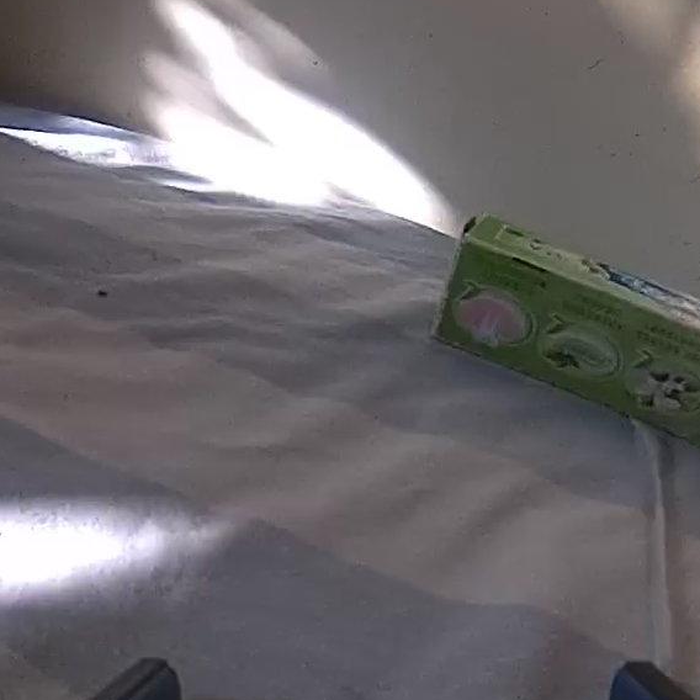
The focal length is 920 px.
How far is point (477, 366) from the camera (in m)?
0.298
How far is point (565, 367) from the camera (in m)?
0.293
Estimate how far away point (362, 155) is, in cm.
40.1
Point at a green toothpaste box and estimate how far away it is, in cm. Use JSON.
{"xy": [546, 313], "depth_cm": 28.9}
